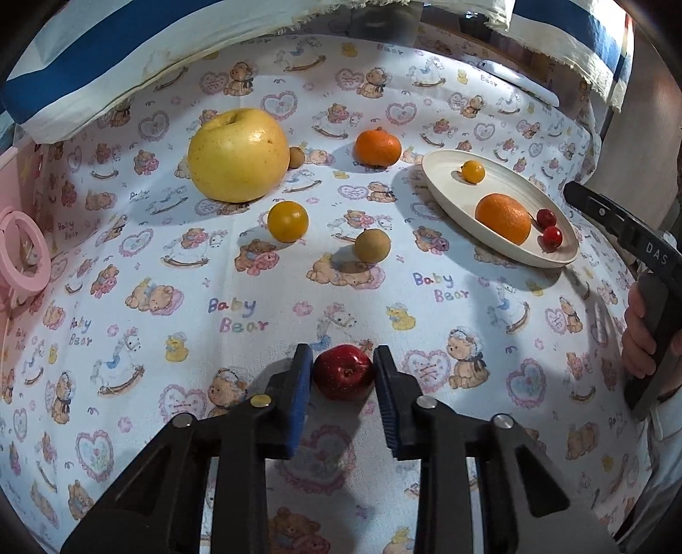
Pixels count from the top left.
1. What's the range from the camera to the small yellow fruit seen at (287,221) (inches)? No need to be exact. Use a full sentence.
The small yellow fruit seen at (287,221) appears at a camera distance of 6 inches.
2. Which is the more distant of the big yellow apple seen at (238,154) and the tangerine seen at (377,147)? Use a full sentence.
Between the tangerine seen at (377,147) and the big yellow apple seen at (238,154), the one that lies farther from the camera is the tangerine.
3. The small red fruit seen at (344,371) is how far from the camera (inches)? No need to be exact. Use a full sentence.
The distance between the camera and the small red fruit seen at (344,371) comes out to 4 inches.
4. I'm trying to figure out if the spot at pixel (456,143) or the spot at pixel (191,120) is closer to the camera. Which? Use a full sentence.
Weighing the spot at pixel (456,143) against the spot at pixel (191,120) for camera distance, the nearer is the spot at pixel (191,120).
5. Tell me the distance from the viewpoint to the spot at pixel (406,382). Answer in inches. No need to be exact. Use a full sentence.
The distance between the lens and the spot at pixel (406,382) is 4 inches.
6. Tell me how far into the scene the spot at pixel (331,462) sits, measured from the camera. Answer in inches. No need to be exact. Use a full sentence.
The range from the camera to the spot at pixel (331,462) is 4 inches.
